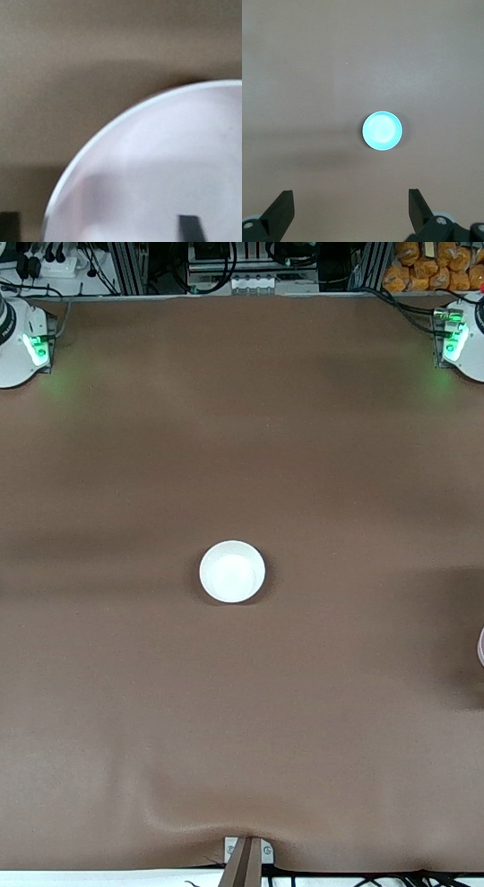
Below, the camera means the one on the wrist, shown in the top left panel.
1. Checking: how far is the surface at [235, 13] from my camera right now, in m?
around 0.175 meters
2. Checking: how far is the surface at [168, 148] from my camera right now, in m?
around 0.188 meters
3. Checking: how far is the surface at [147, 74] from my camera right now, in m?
around 0.181 meters
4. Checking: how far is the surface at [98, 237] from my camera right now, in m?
around 0.196 meters
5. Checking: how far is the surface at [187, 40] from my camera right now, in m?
around 0.177 meters
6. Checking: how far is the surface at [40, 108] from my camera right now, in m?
around 0.183 meters
